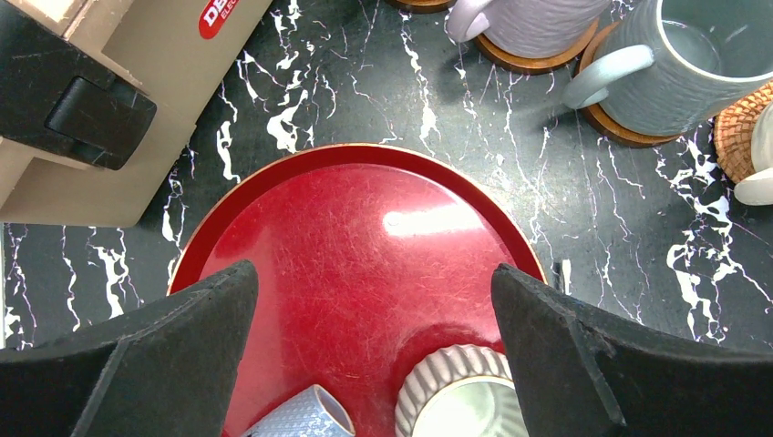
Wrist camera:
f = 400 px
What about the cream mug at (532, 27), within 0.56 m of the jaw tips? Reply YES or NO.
YES

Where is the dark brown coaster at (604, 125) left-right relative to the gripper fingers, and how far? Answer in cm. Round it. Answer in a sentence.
Taken left-right from the claw, the dark brown coaster at (604, 125) is located 19 cm to the right.

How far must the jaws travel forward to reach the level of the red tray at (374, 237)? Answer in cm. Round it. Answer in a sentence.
Moving straight along its axis, the tool tip reaches the level of the red tray at (374, 237) after 12 cm.

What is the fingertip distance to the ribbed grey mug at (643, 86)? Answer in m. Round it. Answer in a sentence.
The ribbed grey mug at (643, 86) is located 0.25 m from the end effector's fingertips.

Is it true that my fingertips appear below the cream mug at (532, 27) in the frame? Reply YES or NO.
YES.

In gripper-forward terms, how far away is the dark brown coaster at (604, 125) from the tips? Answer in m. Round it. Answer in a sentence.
Ignoring sideways offset, the dark brown coaster at (604, 125) is ahead of the fingertips along the gripper's pointing direction by 0.18 m.

